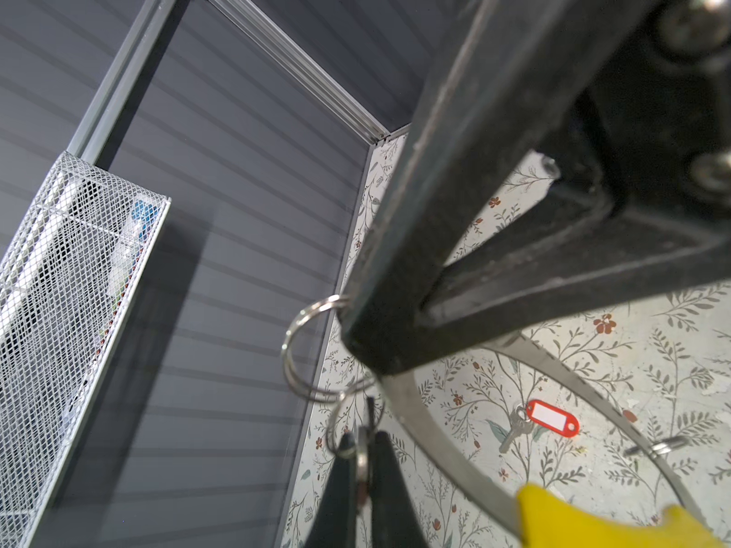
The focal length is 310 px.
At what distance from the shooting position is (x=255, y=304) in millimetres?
582

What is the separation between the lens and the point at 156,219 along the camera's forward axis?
0.371 metres

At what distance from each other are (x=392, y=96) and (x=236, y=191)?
388 mm

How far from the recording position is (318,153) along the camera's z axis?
2.257 ft

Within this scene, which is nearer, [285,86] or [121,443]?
[121,443]

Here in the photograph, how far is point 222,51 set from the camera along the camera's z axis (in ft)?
1.822

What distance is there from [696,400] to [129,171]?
701mm

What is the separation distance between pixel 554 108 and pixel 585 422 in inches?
14.08

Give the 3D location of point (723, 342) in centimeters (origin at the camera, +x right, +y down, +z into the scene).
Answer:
(29.3, 5.2, 25.3)

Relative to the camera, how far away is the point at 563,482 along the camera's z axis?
298 mm

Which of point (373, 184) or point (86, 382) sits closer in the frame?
point (86, 382)

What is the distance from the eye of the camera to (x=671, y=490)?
247 millimetres

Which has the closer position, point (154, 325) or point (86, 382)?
point (86, 382)

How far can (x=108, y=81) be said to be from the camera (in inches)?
16.95

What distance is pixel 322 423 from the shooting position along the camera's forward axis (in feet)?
1.865

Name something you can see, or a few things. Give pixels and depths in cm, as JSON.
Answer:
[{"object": "key", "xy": [363, 459], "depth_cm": 8.2}]

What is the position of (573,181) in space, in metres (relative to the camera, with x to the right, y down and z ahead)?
(0.048, -0.020, 0.071)

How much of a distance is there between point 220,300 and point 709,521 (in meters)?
0.611
